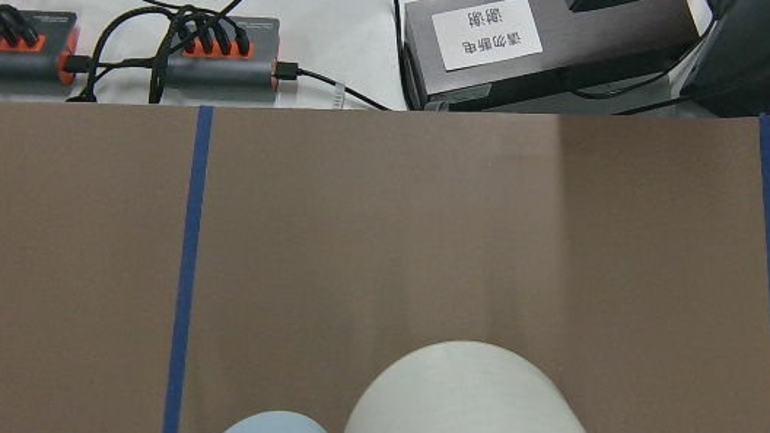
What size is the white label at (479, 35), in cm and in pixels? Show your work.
True size ~ 7.8 cm
Endpoints: (440, 43), (534, 24)
Size in the image = sqrt((534 - 440)**2 + (43 - 24)**2) = 96 px
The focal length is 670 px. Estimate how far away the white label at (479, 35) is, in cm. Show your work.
Depth = focal length * true size / size in the image = 670 * 7.8 / 96 = 54.4 cm
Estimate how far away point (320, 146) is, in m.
0.47
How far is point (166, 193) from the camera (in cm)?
45.9
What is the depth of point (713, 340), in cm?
45.4
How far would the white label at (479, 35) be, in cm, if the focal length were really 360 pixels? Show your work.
Depth = focal length * true size / size in the image = 360 * 7.8 / 96 = 29.2 cm
